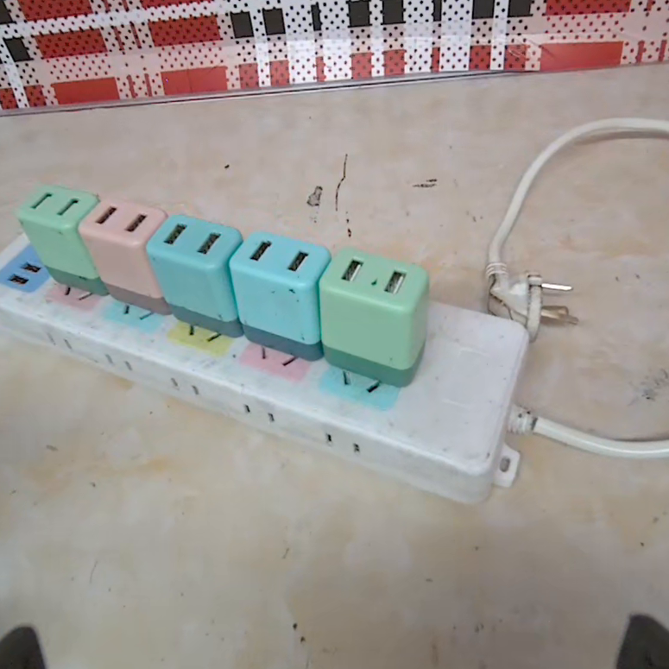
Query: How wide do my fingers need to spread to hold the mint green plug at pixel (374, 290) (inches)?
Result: 1.7 in
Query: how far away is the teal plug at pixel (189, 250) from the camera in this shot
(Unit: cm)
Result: 25.3 cm
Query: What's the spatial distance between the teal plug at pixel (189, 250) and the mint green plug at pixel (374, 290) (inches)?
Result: 3.4 in
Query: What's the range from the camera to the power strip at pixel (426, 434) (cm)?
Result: 23.4 cm
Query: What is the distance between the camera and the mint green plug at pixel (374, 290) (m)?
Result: 0.223 m
